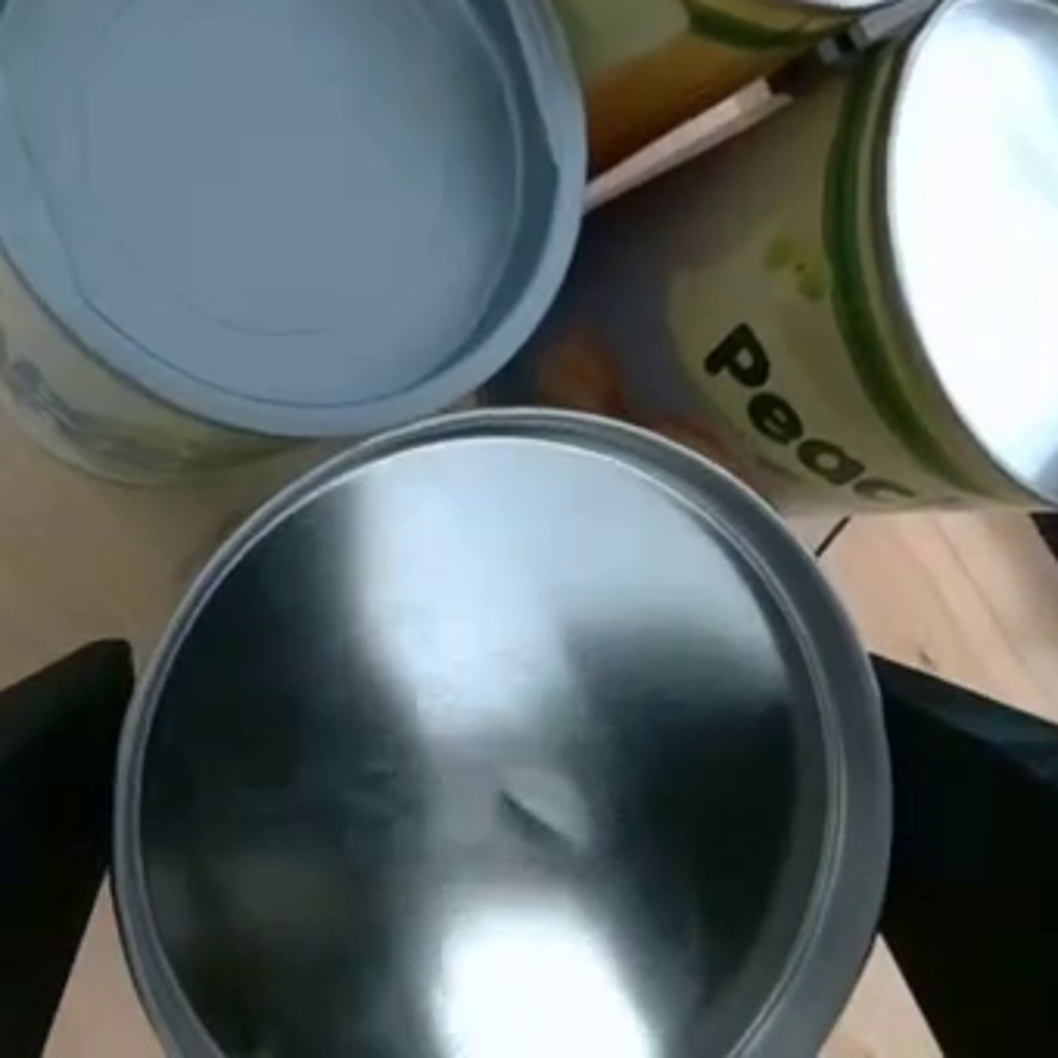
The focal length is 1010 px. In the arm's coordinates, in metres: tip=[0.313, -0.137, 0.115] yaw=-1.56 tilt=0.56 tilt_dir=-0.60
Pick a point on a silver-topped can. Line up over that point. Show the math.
Silver-topped can: pixel (486, 751)
Where the gripper would land: (486, 673)
Offset right in the picture ~ -0.011 m
Offset up in the picture ~ -0.004 m
Picture right, in the arm's axes = (cos(yaw), sin(yaw)) = (cos(-1.56), sin(-1.56)) = (0.011, -1.000)
Picture up, in the arm's axes = (-sin(yaw), cos(yaw)) = (1.000, 0.011)
Move = offset right * picture right + offset up * picture up = -0.011 * (0.011, -1.000) + (-0.004) * (1.000, 0.011) = (-0.004, 0.011) m
Target = tip + move = (0.313, -0.137) + (-0.004, 0.011) = (0.309, -0.126) m
Length of the move = sqrt((-0.004)**2 + 0.011**2) = 0.012 m
Already lined up (within 0.02 m)? 0.012 < 0.02, so yes
